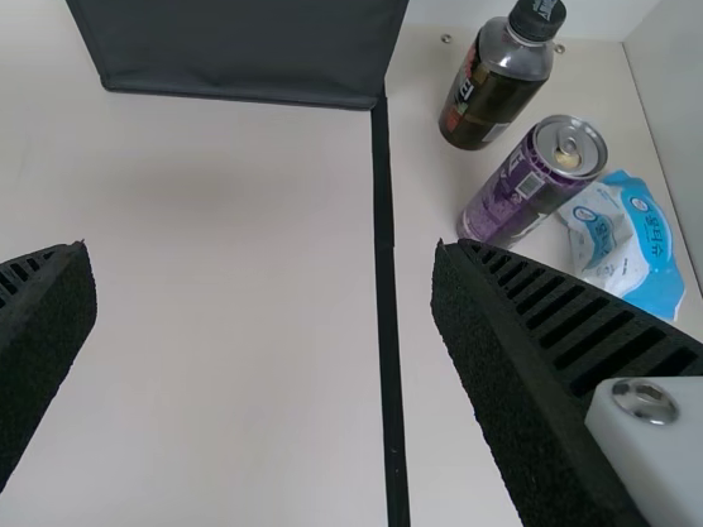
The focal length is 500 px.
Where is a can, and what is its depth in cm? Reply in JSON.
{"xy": [532, 178], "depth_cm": 36.1}
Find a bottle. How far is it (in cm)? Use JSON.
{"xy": [501, 78], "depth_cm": 42.9}
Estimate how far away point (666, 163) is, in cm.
53.8
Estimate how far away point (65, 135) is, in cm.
50.2
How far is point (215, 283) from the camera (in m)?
0.448
